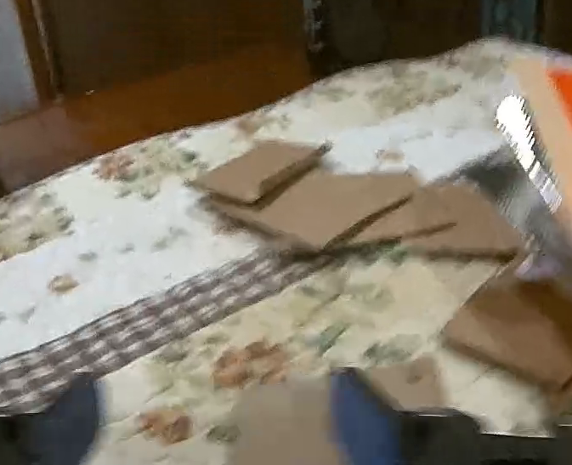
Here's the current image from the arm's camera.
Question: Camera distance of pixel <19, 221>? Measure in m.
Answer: 0.306 m

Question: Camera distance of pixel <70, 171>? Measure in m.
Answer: 0.349 m

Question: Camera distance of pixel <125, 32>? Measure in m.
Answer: 1.043 m

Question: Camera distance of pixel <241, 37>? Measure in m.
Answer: 0.800 m

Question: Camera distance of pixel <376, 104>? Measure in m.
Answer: 0.407 m

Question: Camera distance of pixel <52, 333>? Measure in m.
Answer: 0.233 m

